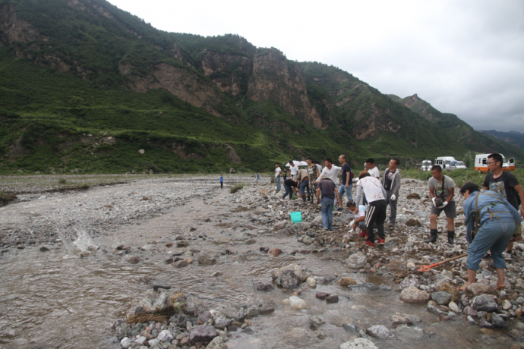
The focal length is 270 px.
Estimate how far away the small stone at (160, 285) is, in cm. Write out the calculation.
Opposite edges: (152, 285), (171, 285)
Physical size ≈ 34.5 cm
Size in the image = 171 - 152 = 19 px
Distance = focal length · physical size / size in the image = 270 · 34.5 / 19 = 490.3 cm
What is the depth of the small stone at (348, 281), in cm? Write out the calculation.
Opposite edges: (338, 283), (354, 279)
Physical size ≈ 30.4 cm
Size in the image = √((354 - 338)² + (283 - 279)²) = 16 px
Distance = focal length · physical size / size in the image = 270 · 30.4 / 16 = 513.0 cm
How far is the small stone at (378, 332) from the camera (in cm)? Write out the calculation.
Opposite edges: (366, 331), (394, 334)
Physical size ≈ 36.1 cm
Size in the image = √((394 - 366)² + (334 - 331)²) = 28 px
Distance = focal length · physical size / size in the image = 270 · 36.1 / 28 = 348.1 cm
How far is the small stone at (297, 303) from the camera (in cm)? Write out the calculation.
Opposite edges: (289, 302), (306, 302)
Physical size ≈ 28.2 cm
Size in the image = 306 - 289 = 17 px
Distance = focal length · physical size / size in the image = 270 · 28.2 / 17 = 447.9 cm
